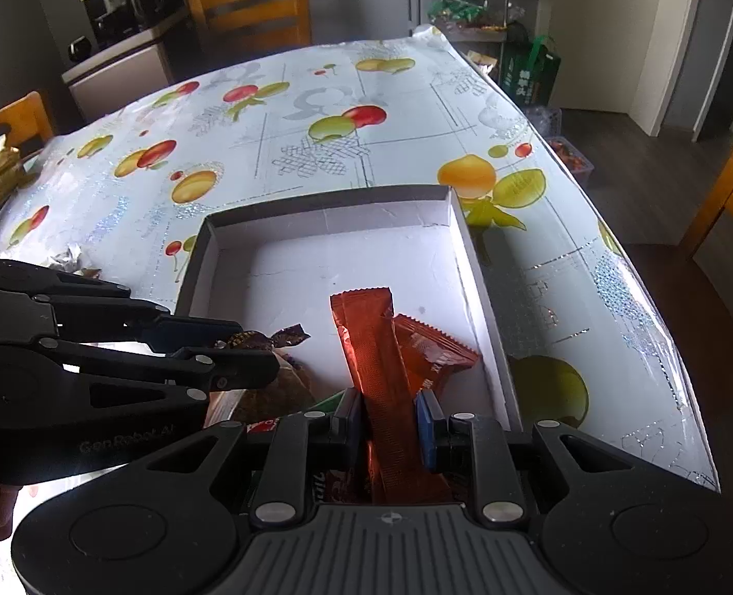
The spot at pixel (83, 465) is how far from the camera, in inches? 3.0 in.
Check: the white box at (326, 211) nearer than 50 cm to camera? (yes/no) Yes.
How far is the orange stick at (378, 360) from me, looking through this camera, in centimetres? 15.5 cm.
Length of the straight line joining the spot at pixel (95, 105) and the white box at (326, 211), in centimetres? 128.8 cm.
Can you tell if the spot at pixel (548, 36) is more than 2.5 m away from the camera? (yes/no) No.
